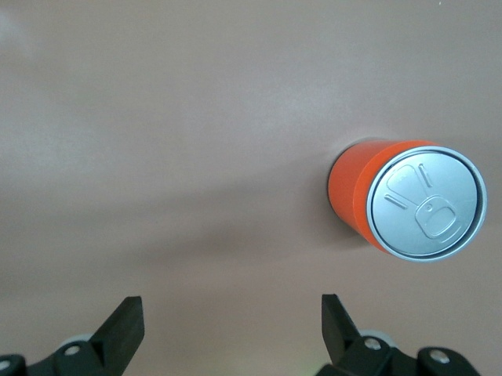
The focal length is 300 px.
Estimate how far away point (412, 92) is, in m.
0.586
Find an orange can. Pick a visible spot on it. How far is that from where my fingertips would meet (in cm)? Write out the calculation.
Where the fingertips would meet: at (232, 299), depth ≈ 16.4 cm
Orange can: at (412, 196), depth ≈ 41.4 cm
Ahead = object depth − fingertip depth = 41.4 − 16.4 = 25.0 cm
Right of the fingertips ≈ 22.9 cm
Down from the fingertips ≈ -5.0 cm
Straight-line distance = √(ahead² + right² + down²) = √(25.0² + 22.9² + (-5.0)²) = 34.3 cm
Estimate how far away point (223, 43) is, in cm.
58.1
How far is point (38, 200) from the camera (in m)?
0.639
